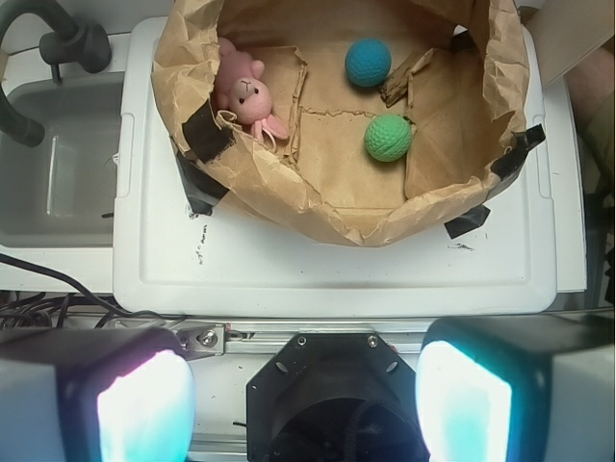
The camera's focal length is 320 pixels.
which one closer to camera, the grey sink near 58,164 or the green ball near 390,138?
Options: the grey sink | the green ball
the green ball
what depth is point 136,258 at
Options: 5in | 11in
11in
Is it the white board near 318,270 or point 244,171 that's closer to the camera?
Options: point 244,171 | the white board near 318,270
point 244,171
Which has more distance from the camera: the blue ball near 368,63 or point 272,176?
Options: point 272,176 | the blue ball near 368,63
the blue ball near 368,63
